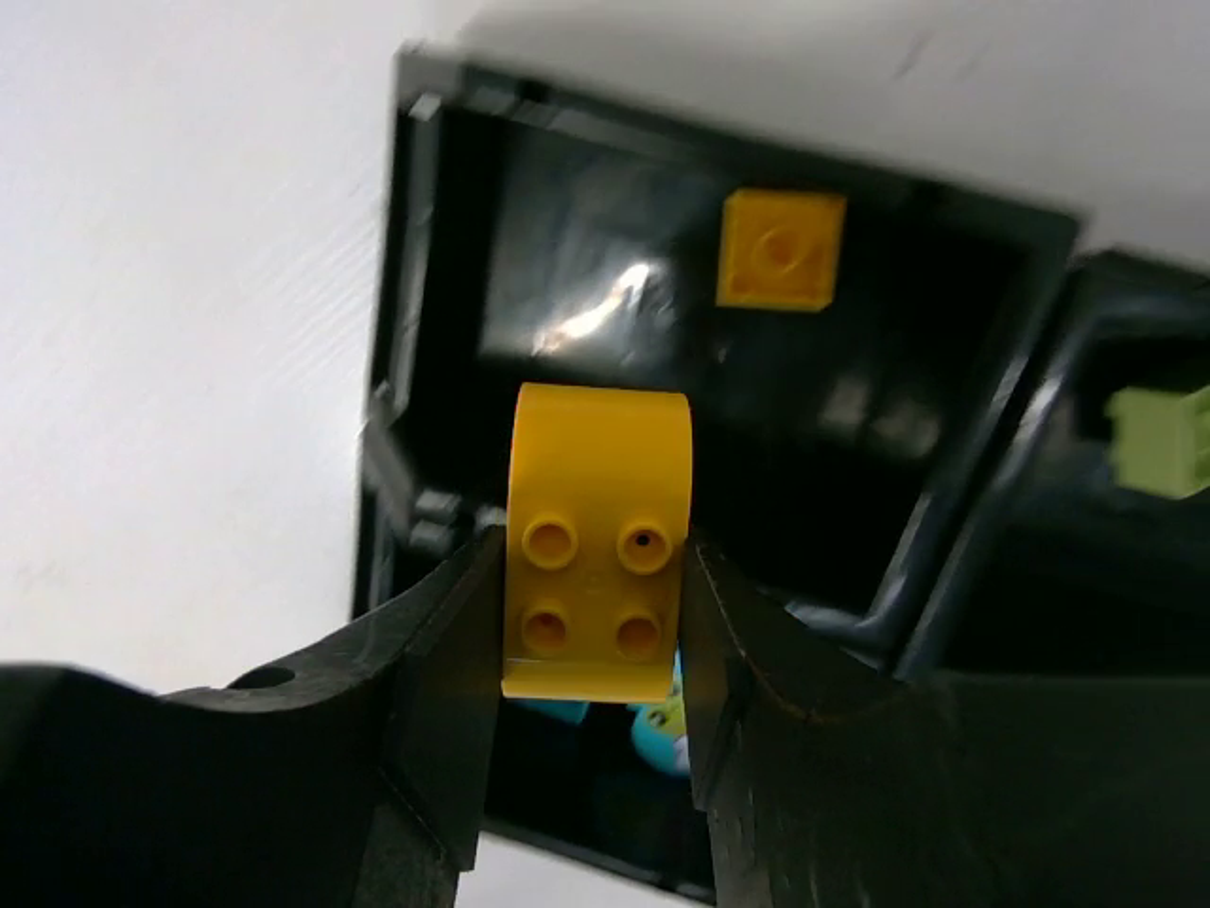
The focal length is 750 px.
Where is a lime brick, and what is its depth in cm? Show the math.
Pixel: (1163, 441)
Edge pixels: (1157, 388), (1157, 494)
Size in the image = 494 − 388 = 106 px
Actual size ≈ 3.2 cm
Distance from the camera = focal length × actual size / size in the image = 750 × 3.2 / 106 = 22.6 cm
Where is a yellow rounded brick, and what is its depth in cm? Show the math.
Pixel: (600, 549)
Edge pixels: (587, 700), (605, 388)
Size in the image = √((605 − 587)² + (700 − 388)²) = 313 px
Actual size ≈ 5.9 cm
Distance from the camera = focal length × actual size / size in the image = 750 × 5.9 / 313 = 14.1 cm
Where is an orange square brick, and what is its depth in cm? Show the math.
Pixel: (779, 248)
Edge pixels: (720, 244), (839, 255)
Size in the image = √((839 − 720)² + (255 − 244)²) = 120 px
Actual size ≈ 3.5 cm
Distance from the camera = focal length × actual size / size in the image = 750 × 3.5 / 120 = 21.9 cm
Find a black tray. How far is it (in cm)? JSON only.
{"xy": [407, 284], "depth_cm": 22.8}
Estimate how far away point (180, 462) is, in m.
0.317
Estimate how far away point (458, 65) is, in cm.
17.3
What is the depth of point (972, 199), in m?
0.160
